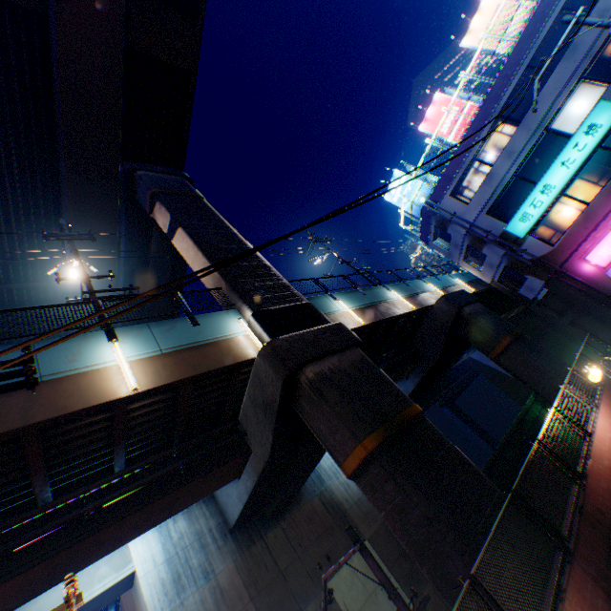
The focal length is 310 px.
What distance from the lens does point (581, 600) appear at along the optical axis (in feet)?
17.1

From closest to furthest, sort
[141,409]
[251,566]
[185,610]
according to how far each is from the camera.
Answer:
[141,409] < [185,610] < [251,566]

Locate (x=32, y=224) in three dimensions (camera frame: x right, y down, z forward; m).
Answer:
(-16.03, -4.74, 17.97)

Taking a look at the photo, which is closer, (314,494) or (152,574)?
(152,574)

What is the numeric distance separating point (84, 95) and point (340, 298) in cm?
1597

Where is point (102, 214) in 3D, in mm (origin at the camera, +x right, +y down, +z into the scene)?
(-12264, -5512, 18469)

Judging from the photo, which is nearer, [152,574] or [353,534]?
[353,534]

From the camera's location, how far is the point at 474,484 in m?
8.46

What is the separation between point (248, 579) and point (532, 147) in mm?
27698

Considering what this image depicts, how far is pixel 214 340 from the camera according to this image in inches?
410

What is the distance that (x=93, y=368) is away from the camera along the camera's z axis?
8.05 meters

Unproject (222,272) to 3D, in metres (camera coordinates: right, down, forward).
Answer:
(-3.48, -1.39, 12.86)

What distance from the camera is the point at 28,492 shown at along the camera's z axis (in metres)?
7.98

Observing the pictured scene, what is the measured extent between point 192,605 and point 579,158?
2866cm

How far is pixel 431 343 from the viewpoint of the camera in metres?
20.1

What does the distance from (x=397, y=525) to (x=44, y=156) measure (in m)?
23.1

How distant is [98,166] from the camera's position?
55.5ft

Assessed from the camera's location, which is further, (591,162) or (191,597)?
(591,162)

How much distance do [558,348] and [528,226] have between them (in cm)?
3147

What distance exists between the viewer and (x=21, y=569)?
716 centimetres

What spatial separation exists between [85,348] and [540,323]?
57797mm

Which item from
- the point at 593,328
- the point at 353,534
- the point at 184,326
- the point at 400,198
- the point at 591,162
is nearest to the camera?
the point at 353,534

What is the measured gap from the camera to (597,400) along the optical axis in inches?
451
